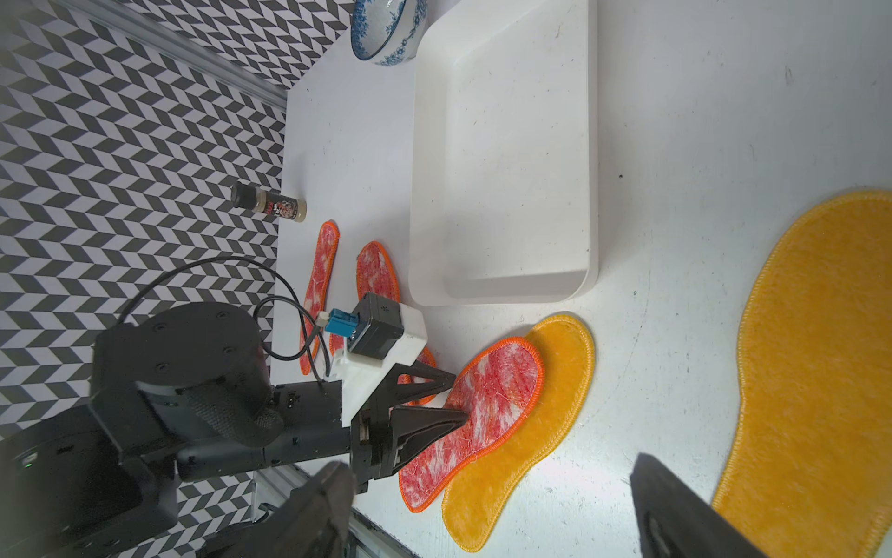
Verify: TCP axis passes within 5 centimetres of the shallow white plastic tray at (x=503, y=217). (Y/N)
Y
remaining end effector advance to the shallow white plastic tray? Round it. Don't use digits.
twenty-two centimetres
